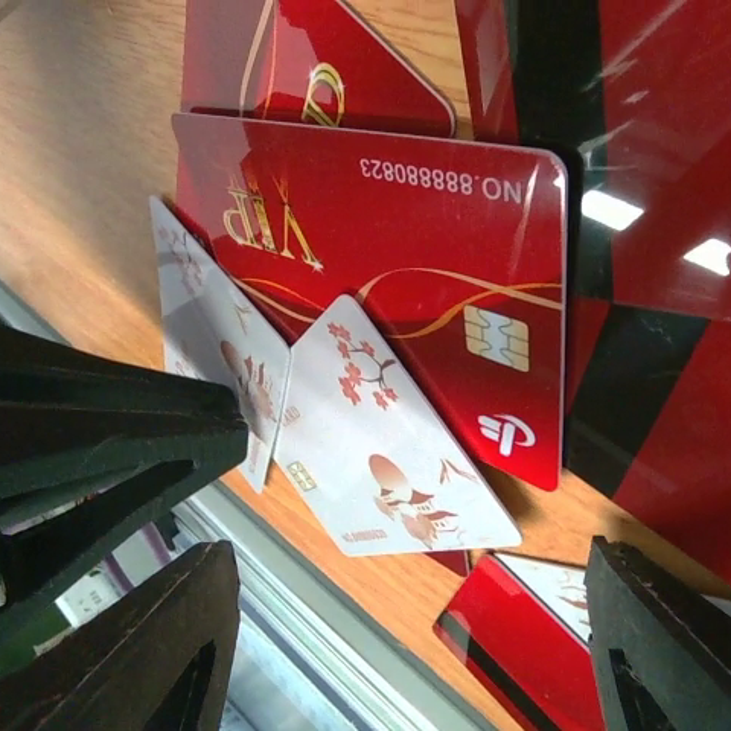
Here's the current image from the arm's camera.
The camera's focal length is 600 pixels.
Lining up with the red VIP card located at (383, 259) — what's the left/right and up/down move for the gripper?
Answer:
Left: 5 mm, then up: 45 mm
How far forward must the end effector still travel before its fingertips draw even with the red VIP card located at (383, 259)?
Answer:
22 mm
